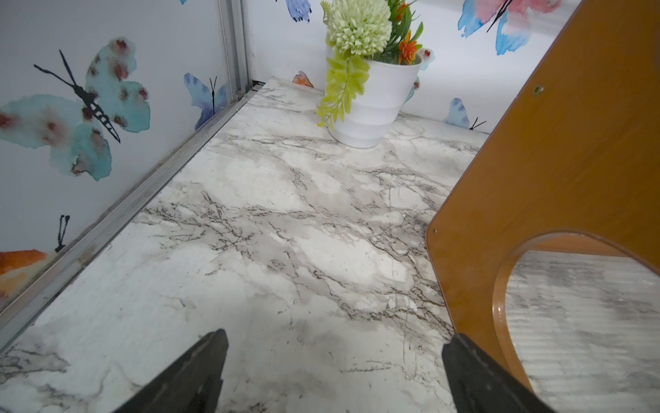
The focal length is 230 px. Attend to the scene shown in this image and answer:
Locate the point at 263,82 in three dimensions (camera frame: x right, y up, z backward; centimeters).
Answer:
(-13.8, 23.5, -45.6)

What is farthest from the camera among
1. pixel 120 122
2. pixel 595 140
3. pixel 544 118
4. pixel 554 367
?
pixel 120 122

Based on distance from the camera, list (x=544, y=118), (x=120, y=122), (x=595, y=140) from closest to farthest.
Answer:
(x=595, y=140), (x=544, y=118), (x=120, y=122)

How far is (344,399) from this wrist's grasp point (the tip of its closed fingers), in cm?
8.8

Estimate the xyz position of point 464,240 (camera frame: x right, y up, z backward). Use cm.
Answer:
(10.9, -2.3, -19.2)

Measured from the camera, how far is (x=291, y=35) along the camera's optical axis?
402 mm

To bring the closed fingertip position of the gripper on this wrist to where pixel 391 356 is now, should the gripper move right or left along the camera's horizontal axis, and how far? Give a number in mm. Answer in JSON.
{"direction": "right", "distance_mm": 43}

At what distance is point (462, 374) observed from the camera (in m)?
0.083

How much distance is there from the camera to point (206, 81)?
374 millimetres

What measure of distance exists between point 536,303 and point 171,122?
1.583 ft

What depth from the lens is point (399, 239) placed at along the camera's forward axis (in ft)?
0.813

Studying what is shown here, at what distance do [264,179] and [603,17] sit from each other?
10.55 inches

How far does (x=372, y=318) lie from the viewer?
19.0cm

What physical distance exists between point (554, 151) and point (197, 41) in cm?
43.9

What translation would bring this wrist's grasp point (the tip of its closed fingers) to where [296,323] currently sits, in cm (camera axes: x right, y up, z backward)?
(-2.8, -3.1, -8.2)

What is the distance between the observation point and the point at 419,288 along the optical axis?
0.214 metres

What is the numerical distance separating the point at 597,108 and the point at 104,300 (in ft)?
1.034

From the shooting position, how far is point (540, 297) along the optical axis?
0.753 feet

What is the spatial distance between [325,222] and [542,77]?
0.628ft

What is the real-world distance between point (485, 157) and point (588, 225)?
79 millimetres

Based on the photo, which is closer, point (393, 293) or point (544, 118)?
point (544, 118)

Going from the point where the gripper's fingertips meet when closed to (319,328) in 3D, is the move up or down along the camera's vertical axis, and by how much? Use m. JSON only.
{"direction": "down", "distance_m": 0.034}

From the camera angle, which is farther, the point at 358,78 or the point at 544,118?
the point at 358,78

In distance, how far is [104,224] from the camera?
25.2 cm

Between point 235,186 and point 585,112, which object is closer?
point 585,112

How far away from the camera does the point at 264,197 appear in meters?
0.250

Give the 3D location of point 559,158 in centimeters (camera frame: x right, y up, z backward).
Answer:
(12.5, 2.7, -12.7)
